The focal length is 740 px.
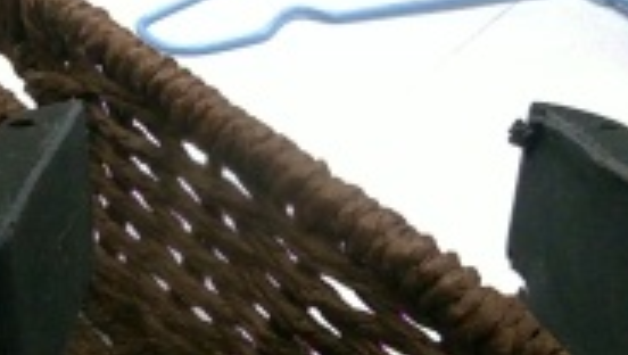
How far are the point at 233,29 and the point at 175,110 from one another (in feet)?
0.66

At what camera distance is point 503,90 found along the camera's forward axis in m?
0.33

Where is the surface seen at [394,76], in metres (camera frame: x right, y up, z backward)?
(0.033, 0.043, -0.324)

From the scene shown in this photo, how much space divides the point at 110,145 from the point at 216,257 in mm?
37

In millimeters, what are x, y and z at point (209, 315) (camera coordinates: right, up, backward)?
(-24, -32, -167)

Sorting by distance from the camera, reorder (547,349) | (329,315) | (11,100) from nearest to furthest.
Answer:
(547,349), (329,315), (11,100)

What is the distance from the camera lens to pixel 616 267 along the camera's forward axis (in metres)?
0.09

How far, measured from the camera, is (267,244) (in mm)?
141

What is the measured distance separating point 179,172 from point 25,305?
7.5 centimetres

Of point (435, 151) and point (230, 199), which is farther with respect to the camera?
point (435, 151)

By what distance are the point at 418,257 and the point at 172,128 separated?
5.9 centimetres

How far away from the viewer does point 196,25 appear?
33.0cm

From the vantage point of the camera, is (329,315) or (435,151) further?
(435,151)

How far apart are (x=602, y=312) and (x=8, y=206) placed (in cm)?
7.2

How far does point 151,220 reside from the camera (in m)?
0.17

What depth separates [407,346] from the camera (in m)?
0.13

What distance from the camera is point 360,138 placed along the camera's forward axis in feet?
0.97

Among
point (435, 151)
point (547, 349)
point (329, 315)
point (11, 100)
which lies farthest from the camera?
point (435, 151)

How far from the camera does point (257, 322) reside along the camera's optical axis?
0.15 m

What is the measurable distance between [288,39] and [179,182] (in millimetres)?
188

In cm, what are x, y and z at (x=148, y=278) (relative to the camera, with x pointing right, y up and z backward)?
(-4.1, -2.5, -17.8)

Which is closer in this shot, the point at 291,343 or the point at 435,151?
the point at 291,343

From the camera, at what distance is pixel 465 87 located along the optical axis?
0.33 meters
